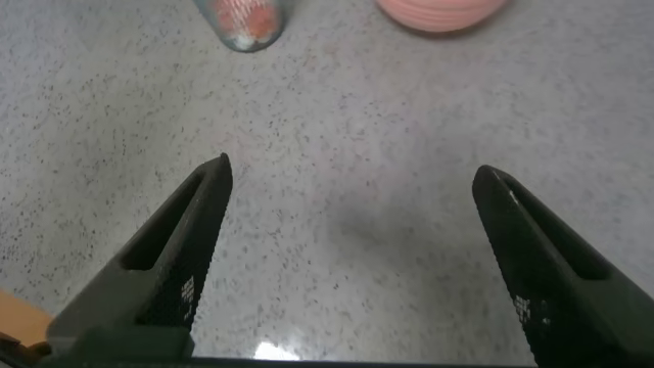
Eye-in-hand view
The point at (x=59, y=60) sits 14 inches from the camera.
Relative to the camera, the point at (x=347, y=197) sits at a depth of 11 inches.
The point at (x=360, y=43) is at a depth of 13 inches.
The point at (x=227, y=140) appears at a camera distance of 12 inches.
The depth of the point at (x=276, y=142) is 12 inches.
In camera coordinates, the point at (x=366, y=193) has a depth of 11 inches.
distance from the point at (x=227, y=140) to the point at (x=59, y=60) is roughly 9 inches
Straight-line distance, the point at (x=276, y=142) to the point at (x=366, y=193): 4 inches.
